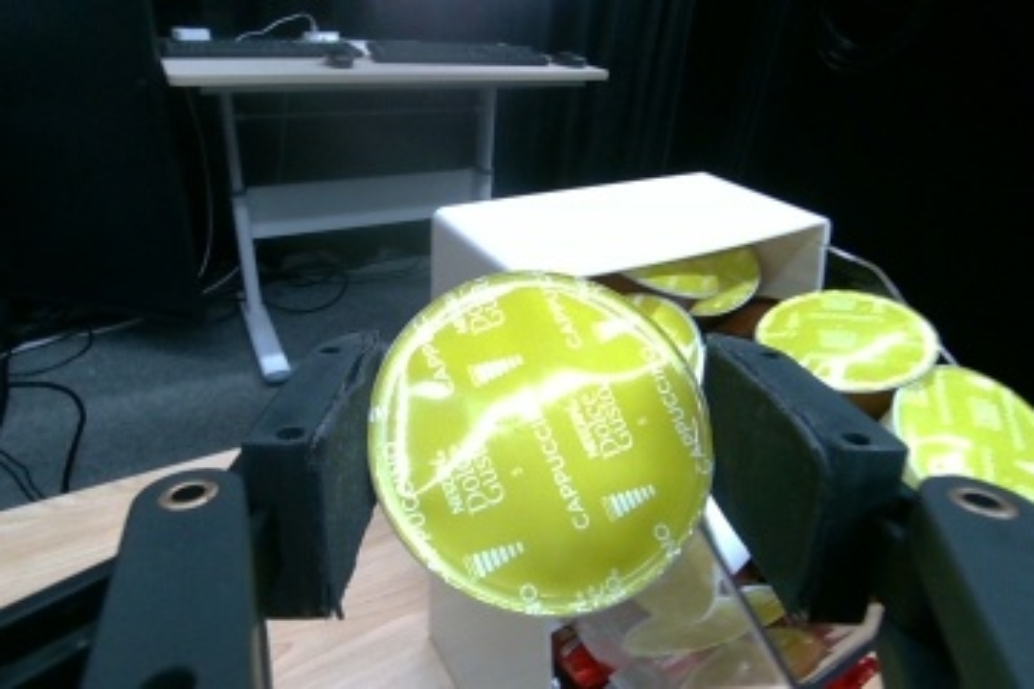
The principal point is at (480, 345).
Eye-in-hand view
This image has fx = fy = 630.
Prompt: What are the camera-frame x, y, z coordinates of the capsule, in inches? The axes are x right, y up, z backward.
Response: 0.3, -0.5, -3.3

